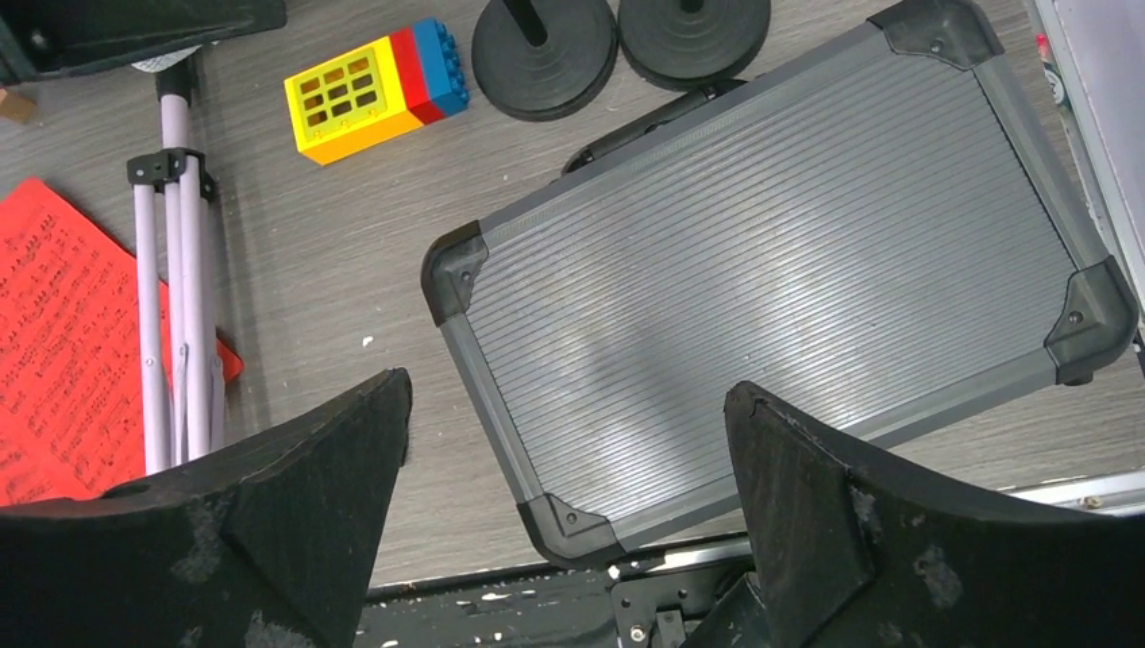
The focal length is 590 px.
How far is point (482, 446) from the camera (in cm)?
44.2
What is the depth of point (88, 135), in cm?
54.3
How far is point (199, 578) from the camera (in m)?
0.07
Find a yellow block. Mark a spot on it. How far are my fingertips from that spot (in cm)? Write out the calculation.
Where the fingertips would meet: at (563, 391), depth ≈ 14.9 cm
Yellow block: at (351, 114), depth ≈ 44.8 cm
Ahead = object depth - fingertip depth = 44.8 - 14.9 = 29.9 cm
Right of the fingertips ≈ -17.0 cm
Down from the fingertips ≈ -18.0 cm
Total distance = sqrt(ahead^2 + right^2 + down^2) = sqrt(29.9^2 + (-17.0)^2 + (-18.0)^2) = 38.8 cm
